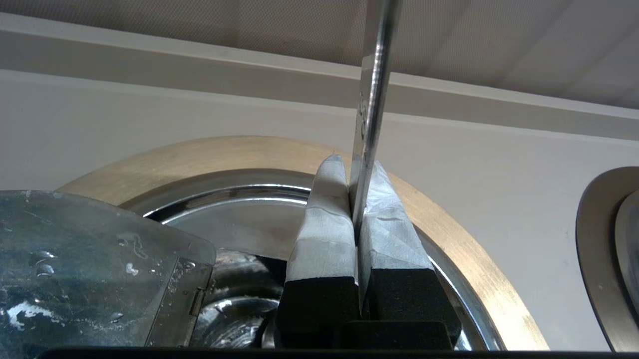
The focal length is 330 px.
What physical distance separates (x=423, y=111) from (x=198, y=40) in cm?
19.1

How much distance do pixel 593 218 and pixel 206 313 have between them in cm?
29.8

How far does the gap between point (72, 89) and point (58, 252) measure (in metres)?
0.143

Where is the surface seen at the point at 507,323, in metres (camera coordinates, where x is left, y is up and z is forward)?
(-0.107, -0.080, 0.185)

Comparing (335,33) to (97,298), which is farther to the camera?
(335,33)

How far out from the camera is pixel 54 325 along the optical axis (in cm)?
12.2

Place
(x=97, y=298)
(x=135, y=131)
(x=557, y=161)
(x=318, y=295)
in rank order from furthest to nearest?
1. (x=557, y=161)
2. (x=135, y=131)
3. (x=97, y=298)
4. (x=318, y=295)

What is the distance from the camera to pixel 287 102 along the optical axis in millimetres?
263

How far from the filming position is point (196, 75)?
0.236 m

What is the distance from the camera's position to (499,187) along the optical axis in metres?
0.264

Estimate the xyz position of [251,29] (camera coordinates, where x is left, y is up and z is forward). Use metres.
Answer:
(0.049, 0.111, 0.233)

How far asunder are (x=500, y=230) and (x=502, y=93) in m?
0.128

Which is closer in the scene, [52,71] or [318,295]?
[318,295]

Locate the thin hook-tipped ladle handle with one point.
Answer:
(372,100)

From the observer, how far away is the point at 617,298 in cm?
22.0

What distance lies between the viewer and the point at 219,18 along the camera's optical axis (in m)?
0.223

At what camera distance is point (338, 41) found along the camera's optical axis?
0.810 ft

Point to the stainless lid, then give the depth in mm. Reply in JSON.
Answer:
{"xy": [100, 265], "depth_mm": 139}

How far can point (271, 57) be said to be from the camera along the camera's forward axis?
0.243m

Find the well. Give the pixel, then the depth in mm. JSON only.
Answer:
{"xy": [234, 299], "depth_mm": 163}
